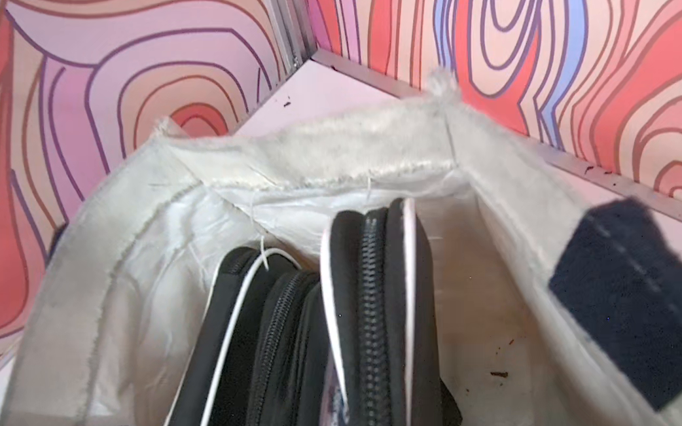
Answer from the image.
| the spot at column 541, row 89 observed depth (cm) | 43.6 |
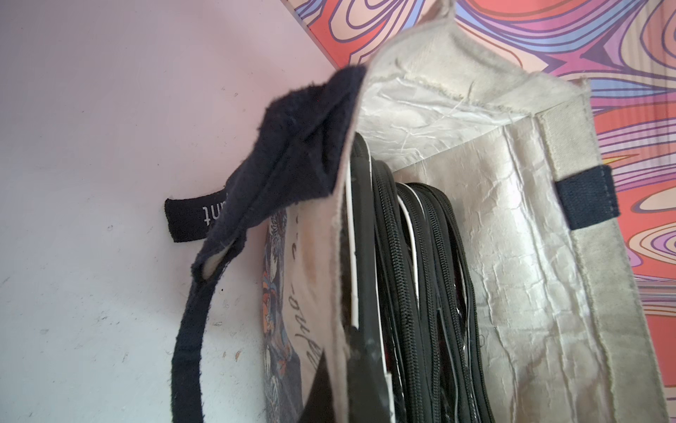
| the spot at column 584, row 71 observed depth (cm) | 34.6 |
